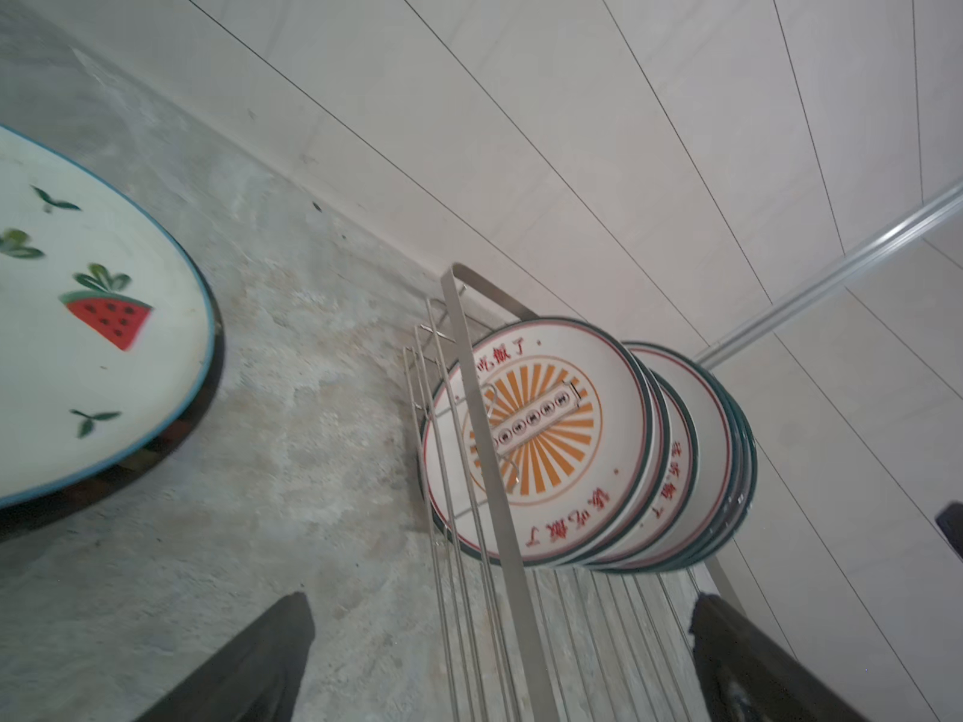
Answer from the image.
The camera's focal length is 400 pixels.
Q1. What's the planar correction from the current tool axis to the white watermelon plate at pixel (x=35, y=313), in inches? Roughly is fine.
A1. 9 inches to the left, 1 inch up

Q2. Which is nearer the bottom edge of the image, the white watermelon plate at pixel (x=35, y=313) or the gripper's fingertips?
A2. the gripper's fingertips

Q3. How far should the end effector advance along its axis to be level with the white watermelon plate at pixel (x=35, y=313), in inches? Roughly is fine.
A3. 5 inches

